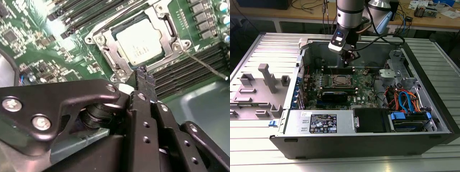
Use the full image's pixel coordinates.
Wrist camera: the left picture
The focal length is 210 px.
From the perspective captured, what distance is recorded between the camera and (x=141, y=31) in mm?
217

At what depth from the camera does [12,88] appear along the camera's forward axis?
0.265 ft

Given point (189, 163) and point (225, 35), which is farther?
point (225, 35)

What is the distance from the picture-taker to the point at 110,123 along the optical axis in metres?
0.12

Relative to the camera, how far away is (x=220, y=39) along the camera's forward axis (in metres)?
0.23

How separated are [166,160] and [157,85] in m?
0.17

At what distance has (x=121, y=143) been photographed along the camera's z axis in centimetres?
8.7

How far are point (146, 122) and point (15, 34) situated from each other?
0.20m

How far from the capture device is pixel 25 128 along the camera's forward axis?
0.221ft

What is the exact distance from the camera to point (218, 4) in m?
0.20

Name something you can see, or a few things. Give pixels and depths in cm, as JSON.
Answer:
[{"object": "cpu cover", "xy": [167, 22], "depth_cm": 21.5}, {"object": "thin locking lever", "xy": [205, 64], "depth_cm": 23.9}]

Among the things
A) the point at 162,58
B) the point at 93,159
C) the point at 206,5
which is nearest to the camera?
the point at 93,159

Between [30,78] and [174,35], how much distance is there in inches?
6.95

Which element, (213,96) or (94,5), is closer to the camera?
(94,5)

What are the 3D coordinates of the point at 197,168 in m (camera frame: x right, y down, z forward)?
(0.032, 0.033, 0.079)

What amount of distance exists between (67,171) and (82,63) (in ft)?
0.63

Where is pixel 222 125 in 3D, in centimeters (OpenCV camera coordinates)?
(11.0, 4.0, 20.2)

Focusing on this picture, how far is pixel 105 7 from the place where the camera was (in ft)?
0.69
